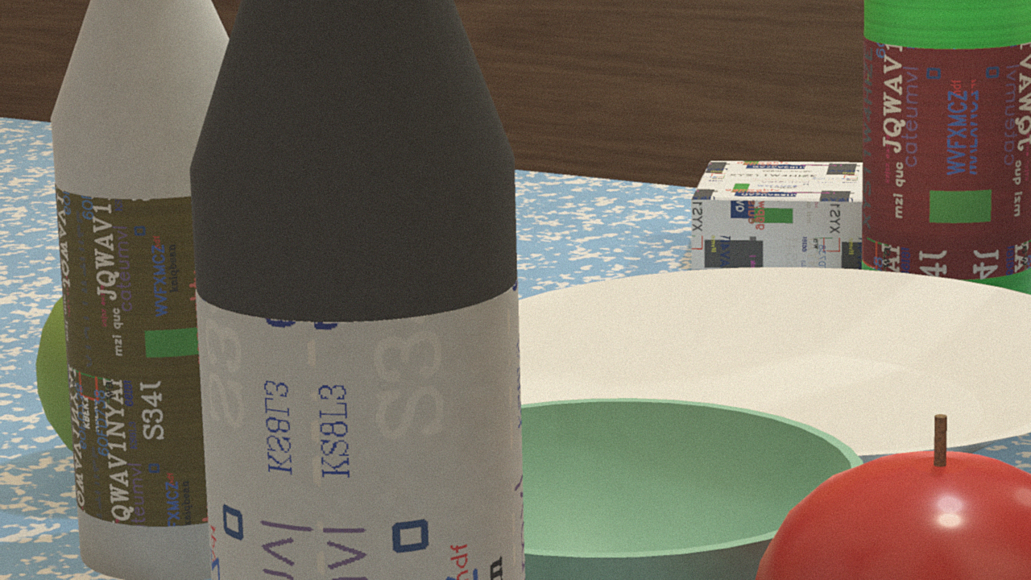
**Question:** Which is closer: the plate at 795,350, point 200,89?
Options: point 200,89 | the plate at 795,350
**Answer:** point 200,89

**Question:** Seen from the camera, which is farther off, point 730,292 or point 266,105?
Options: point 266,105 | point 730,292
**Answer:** point 730,292

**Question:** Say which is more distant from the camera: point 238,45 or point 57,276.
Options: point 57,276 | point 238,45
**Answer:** point 57,276

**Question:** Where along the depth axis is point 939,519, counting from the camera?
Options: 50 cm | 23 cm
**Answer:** 50 cm

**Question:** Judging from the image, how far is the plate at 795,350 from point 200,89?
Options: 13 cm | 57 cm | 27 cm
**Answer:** 27 cm

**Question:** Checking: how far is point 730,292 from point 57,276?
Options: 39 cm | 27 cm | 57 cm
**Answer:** 27 cm

